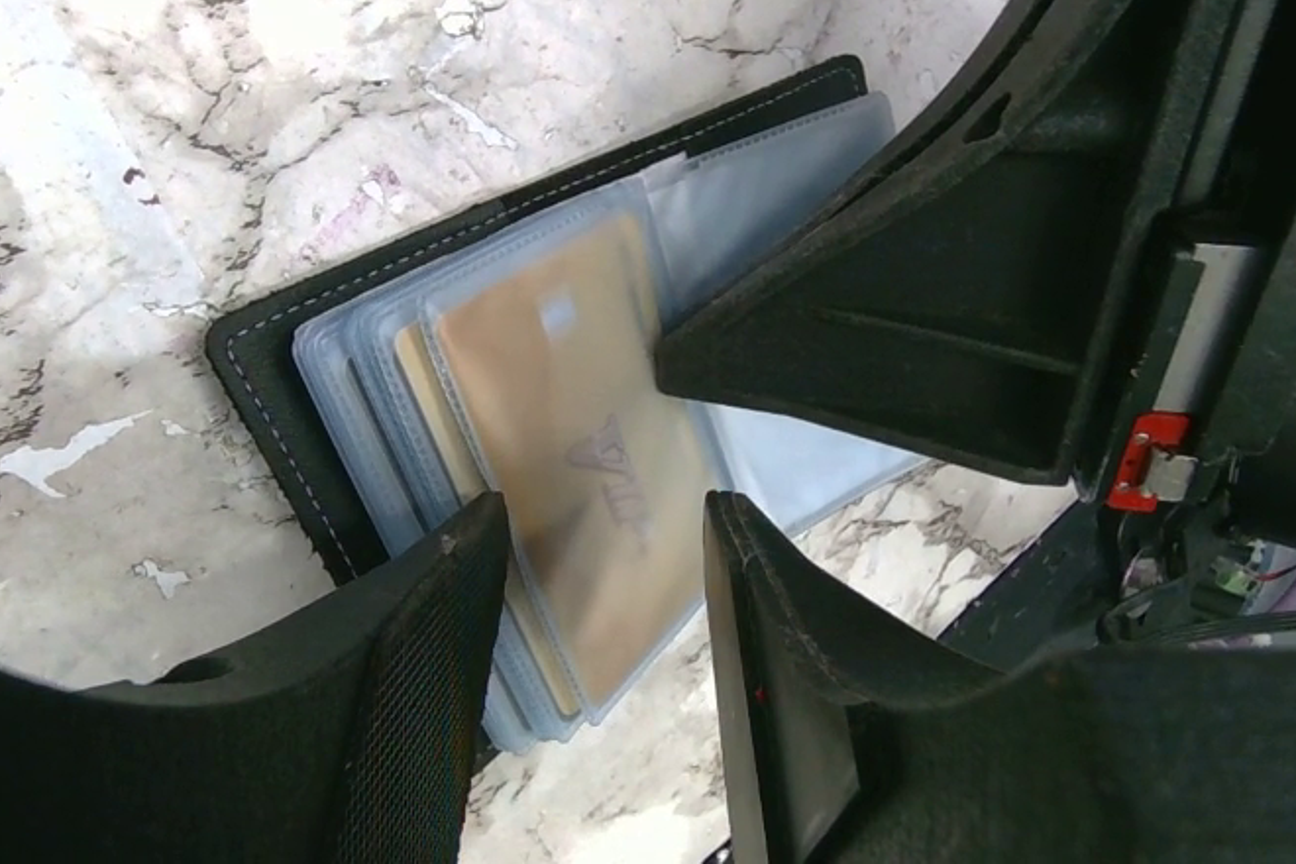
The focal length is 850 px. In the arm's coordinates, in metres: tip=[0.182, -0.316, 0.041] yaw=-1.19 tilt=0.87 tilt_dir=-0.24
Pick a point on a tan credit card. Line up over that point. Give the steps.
Tan credit card: at (562, 413)
Where the gripper would land: (557, 486)
Gap right in the image ≈ 0.002 m
Gap up in the image ≈ 0.013 m
Image right, in the arm's axes = (cos(yaw), sin(yaw)) = (cos(-1.19), sin(-1.19)) = (0.372, -0.928)
Image up, in the arm's axes = (-sin(yaw), cos(yaw)) = (0.928, 0.372)
Move = gap right · image right + gap up · image up = 0.002 · (0.372, -0.928) + 0.013 · (0.928, 0.372) = (0.013, 0.003) m
Goal = tip + move = (0.182, -0.316) + (0.013, 0.003) = (0.195, -0.313) m
Distance to move = √(0.013² + 0.003²) = 0.013 m
Lined up before the move (within 0.02 m)? 0.013 < 0.02, so yes
